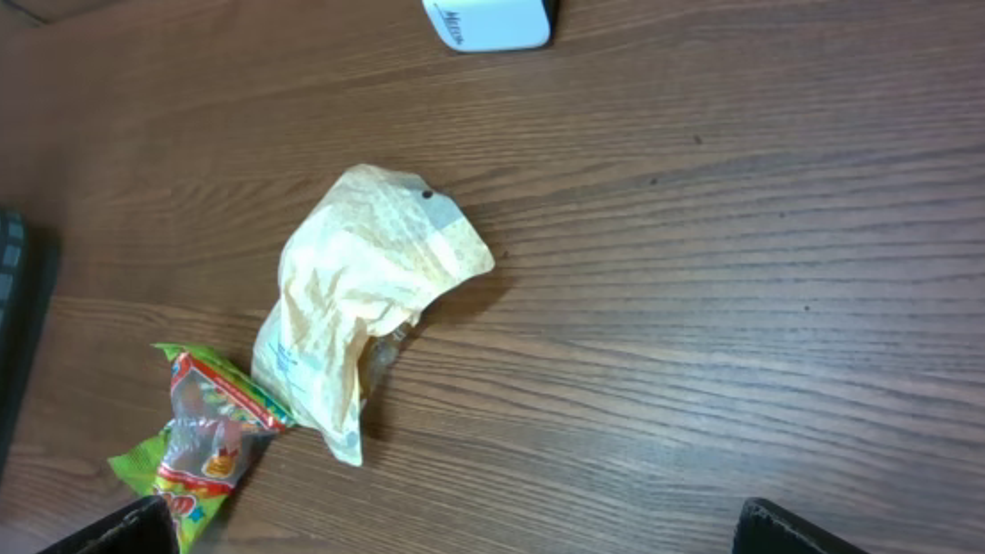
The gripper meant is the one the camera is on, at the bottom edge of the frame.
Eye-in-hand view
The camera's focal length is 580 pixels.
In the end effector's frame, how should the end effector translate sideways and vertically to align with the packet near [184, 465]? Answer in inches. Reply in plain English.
You'd move 7.5 inches left and 7.7 inches down.
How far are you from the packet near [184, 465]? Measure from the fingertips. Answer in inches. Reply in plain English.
My estimate: 14.7 inches.
